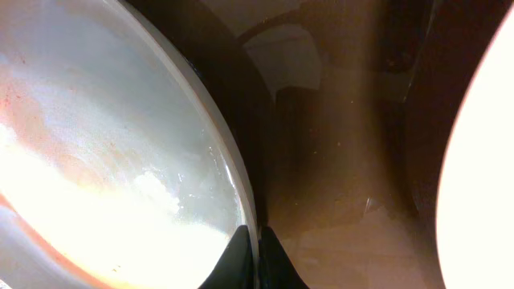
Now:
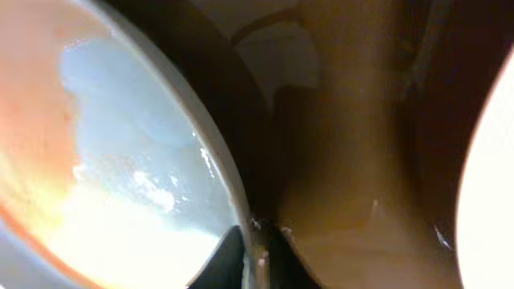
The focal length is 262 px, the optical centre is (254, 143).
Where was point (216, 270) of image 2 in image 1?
on the gripper
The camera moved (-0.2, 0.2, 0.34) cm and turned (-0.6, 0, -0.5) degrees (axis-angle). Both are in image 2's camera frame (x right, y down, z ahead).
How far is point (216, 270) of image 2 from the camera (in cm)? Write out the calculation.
In image 1: it moves with the camera, so can't triangulate
Depth by eye ≈ 6.2 cm
